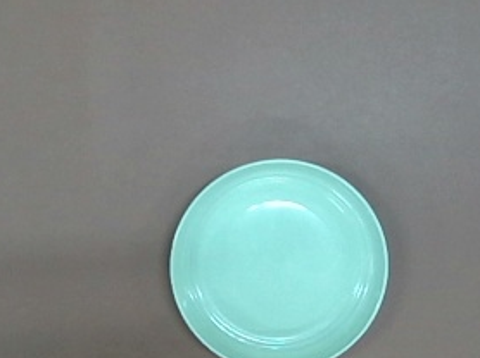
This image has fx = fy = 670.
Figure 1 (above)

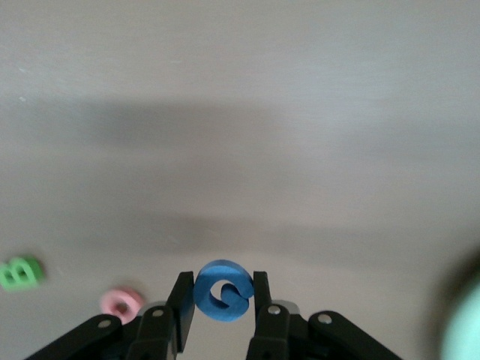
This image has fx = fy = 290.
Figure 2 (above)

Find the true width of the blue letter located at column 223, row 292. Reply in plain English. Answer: roughly 29mm
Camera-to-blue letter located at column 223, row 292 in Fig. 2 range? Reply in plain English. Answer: Its depth is about 152mm.
